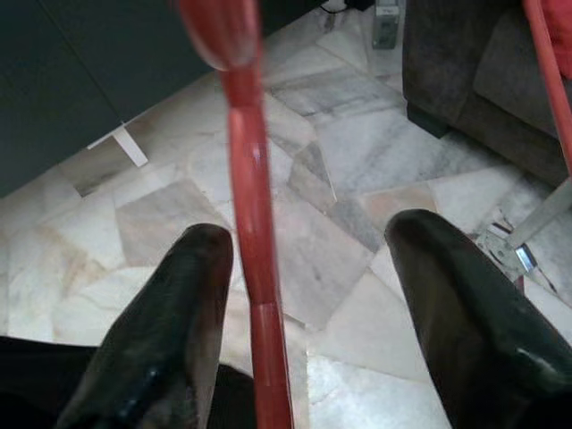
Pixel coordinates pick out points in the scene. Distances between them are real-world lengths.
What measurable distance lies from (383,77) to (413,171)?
0.38 metres

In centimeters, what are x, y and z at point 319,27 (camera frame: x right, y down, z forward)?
(10.9, -68.5, 132.8)

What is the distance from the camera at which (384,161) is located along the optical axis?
1000mm

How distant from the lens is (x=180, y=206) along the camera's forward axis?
998mm

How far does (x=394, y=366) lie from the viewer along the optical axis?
74.2 cm

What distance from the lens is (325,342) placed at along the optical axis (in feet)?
2.56

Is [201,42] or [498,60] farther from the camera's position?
[498,60]

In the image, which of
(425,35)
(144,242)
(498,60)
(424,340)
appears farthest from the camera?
(144,242)

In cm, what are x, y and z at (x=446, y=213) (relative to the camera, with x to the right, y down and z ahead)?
(39.0, -0.1, 90.2)

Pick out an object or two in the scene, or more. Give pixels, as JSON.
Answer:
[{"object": "red plastic hanger", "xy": [255, 269]}]

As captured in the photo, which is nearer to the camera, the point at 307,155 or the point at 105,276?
the point at 105,276

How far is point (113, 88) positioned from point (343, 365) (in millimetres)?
793

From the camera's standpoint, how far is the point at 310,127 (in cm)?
109.1

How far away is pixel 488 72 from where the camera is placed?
72.5 cm

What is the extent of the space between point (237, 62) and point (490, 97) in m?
0.83

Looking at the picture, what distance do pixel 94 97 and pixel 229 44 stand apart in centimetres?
86.9

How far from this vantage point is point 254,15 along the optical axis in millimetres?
88

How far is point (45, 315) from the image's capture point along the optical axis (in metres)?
0.88
